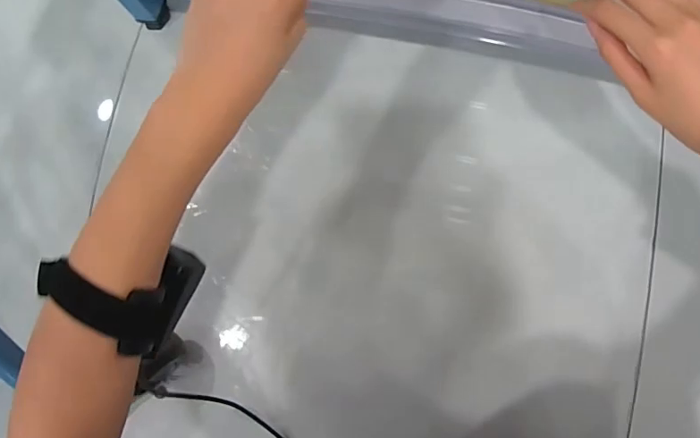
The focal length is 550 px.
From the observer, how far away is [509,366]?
50.7 centimetres

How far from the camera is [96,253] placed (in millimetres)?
254

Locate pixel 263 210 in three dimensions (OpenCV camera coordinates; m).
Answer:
(-0.088, -0.008, 0.549)

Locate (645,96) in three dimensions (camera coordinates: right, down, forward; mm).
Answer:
(159, -67, 264)

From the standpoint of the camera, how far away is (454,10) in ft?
1.412

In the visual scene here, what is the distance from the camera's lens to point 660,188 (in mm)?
515

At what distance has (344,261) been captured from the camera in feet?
1.745

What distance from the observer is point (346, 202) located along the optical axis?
540mm

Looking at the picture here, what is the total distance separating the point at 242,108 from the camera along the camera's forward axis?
26.7 centimetres

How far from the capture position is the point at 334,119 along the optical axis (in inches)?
21.74

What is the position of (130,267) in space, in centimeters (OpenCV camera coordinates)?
(-10.9, 2.5, 25.7)

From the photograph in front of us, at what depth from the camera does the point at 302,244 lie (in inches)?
21.22
